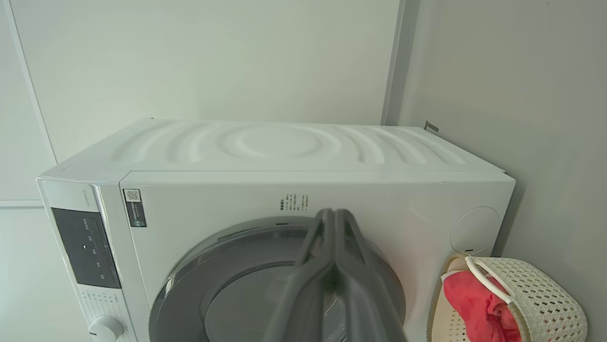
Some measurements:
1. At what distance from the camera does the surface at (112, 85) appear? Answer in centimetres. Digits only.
97.1
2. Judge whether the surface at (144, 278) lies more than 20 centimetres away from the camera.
yes
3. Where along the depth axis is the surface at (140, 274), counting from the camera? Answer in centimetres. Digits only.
48.6
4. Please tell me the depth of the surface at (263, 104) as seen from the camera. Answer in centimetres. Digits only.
101.9
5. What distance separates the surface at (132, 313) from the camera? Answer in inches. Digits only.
20.2
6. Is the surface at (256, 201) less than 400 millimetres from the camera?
no
